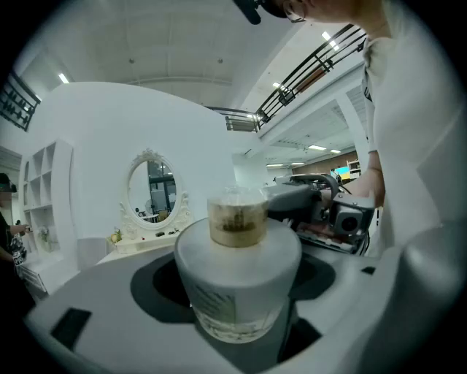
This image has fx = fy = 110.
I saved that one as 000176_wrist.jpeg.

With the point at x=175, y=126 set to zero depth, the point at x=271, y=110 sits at 1.81 meters.
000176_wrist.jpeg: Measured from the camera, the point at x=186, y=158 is 0.94 meters away.
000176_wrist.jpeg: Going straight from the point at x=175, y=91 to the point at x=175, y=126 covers 3.35 meters.
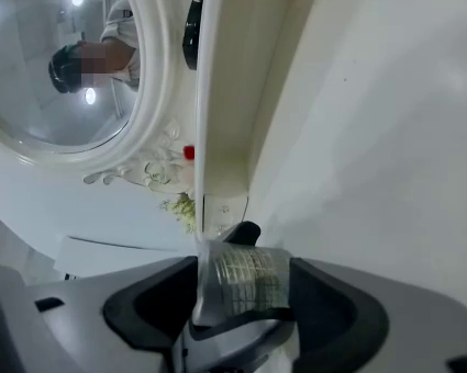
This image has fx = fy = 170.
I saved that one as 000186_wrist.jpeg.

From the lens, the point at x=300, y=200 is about 0.13 meters away.
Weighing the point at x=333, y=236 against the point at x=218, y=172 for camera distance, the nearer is the point at x=333, y=236.
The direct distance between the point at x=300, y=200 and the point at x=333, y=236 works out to 0.05 meters.
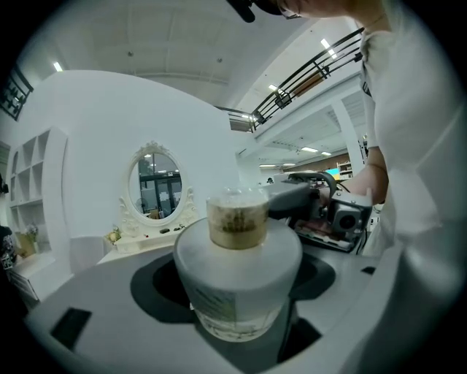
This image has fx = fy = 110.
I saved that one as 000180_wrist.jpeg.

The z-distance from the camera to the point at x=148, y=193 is 0.78 meters.
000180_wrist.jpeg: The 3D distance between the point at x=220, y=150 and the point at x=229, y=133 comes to 0.25 meters.
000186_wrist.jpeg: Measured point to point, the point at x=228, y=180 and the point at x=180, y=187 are 0.16 meters apart.
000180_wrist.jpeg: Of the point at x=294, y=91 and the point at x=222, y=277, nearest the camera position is the point at x=222, y=277.
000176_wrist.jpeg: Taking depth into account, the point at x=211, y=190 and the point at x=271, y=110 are 3.10 meters apart.
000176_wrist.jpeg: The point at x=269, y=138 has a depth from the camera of 2.90 meters.
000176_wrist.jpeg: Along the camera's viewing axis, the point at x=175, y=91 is 2.63 meters out.
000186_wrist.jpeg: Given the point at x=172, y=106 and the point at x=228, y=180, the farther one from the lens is the point at x=228, y=180.
